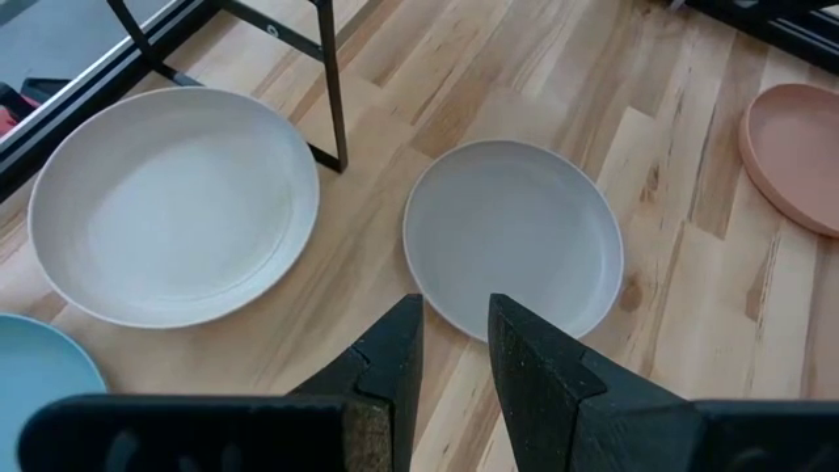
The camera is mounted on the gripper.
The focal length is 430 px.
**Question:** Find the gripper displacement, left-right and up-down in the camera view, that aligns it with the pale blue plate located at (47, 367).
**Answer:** Left: 0.258 m and down: 0.119 m

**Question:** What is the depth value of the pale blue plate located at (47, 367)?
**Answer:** 0.277 m

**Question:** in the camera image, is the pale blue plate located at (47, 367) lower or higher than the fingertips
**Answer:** Lower

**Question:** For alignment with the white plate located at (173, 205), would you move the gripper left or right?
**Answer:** Left

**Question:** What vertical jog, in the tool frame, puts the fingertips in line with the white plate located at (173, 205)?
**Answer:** Down: 0.035 m

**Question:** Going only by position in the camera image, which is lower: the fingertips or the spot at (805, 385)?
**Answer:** The spot at (805, 385)

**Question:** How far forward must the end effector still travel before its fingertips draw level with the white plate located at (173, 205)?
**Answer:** 0.233 m

